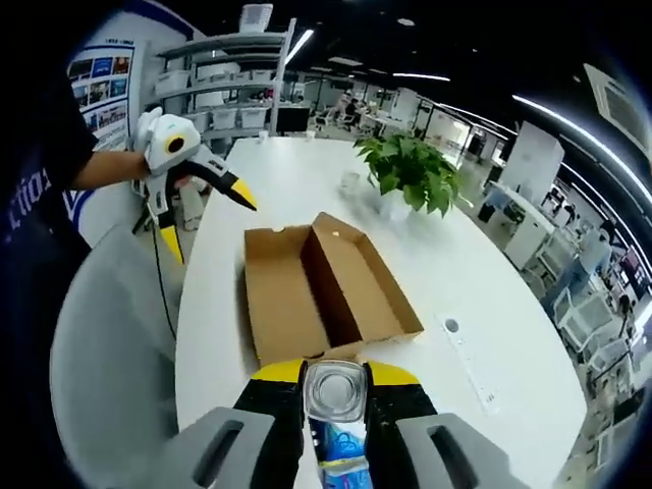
Q: How far away from the viewer does the spot at pixel x=382, y=116 sit, in meters? Digits only.
A: 4.501
Q: How do the spot at pixel x=462, y=321 and the spot at pixel x=397, y=242 compare, which is closer to the camera?
A: spot at pixel x=462, y=321
Q: distance from camera to the spot at pixel x=453, y=331, in meters? Digits only.
A: 0.443
Q: Which of the spot at pixel x=211, y=346 and the spot at pixel x=435, y=279 is at the front, depth-wise?
A: spot at pixel x=211, y=346
Q: Depth reading at the spot at pixel x=500, y=169, in meters? Digits only.
A: 3.513
Q: What is the true 3D distance from the spot at pixel x=462, y=321 to the spot at pixel x=211, y=346, in meters? Digits only.
A: 0.568
